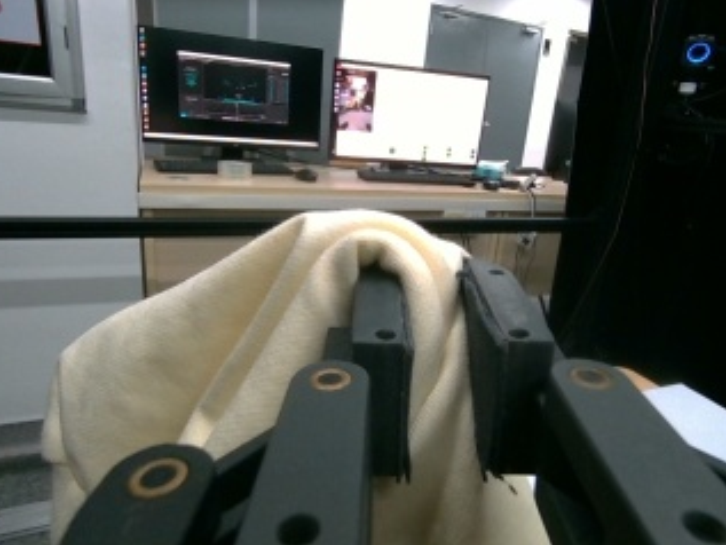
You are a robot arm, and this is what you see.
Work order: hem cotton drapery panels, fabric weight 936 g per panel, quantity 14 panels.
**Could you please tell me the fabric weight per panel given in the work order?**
936 g

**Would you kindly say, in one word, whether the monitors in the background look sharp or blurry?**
Blurry

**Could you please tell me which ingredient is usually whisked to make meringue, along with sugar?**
Egg whites

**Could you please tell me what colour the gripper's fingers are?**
The gripper's fingers are black or dark grey.

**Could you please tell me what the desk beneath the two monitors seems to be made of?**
Wood or wood laminate

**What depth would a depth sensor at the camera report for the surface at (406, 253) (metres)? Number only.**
0.10

